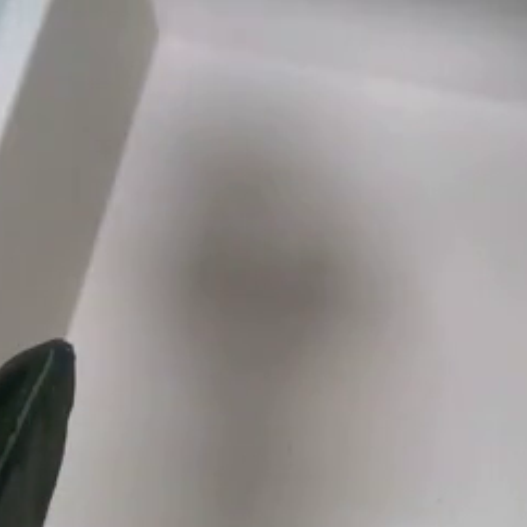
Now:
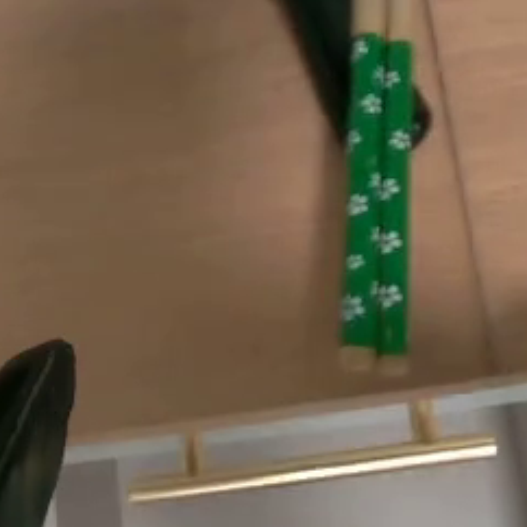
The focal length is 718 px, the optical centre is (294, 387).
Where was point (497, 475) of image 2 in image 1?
out of view
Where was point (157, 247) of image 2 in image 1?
out of view
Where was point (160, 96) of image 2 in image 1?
out of view
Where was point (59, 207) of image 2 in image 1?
out of view
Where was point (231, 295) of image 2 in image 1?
out of view
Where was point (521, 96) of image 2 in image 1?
out of view
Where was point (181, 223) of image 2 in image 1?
out of view
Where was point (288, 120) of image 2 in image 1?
out of view
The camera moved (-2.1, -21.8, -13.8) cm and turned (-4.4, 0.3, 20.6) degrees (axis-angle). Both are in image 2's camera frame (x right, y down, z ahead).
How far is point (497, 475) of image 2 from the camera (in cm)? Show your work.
Match in image 1: out of view, so can't triangulate
Depth ≈ 54.6 cm
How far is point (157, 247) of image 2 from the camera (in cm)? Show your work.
Match in image 1: out of view, so can't triangulate
Depth ≈ 18.5 cm
